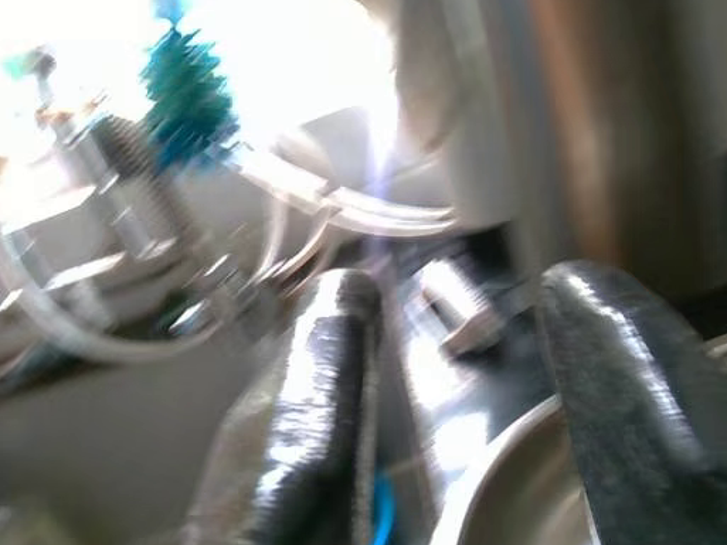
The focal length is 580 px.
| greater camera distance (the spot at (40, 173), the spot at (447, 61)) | spot at (40, 173) |
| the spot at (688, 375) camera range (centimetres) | 6.4 |
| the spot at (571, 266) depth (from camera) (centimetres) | 9.3 |
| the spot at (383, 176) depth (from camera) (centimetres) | 47.1 |
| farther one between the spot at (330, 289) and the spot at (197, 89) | spot at (197, 89) |
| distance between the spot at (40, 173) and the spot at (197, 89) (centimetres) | 26.6 |
